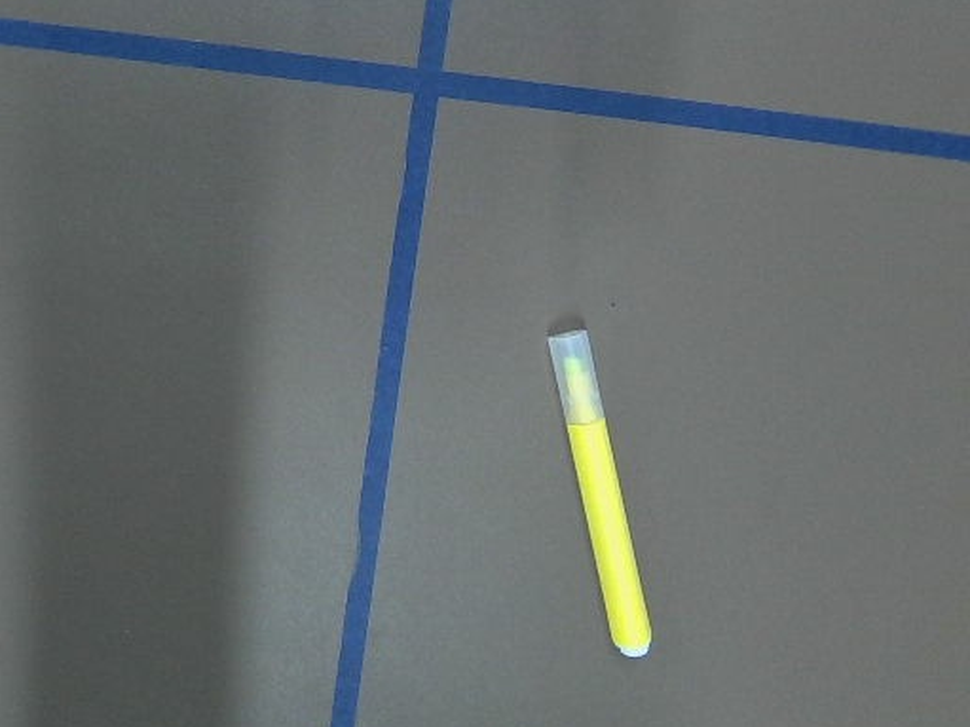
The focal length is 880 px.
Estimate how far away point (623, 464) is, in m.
0.345
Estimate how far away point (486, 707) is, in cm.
35.3
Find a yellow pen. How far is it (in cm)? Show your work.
Pixel: (600, 492)
Edge pixels: (564, 326), (635, 655)
Apparent size = sqrt((635 - 564)^2 + (655 - 326)^2) = 337 px
True size ≈ 13.4 cm
Distance = focal length * true size / apparent size = 880 * 13.4 / 337 = 35.0 cm
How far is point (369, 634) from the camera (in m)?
0.351
